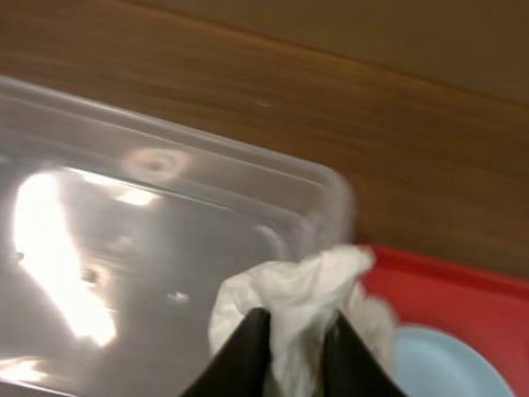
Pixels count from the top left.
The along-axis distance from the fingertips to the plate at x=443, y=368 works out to 12.5 centimeters.
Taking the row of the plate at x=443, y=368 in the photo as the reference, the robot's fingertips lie above it.
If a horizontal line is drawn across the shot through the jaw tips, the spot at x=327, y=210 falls above it.
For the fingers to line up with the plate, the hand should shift 11.6 centimeters to the right.
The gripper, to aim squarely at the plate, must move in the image down.
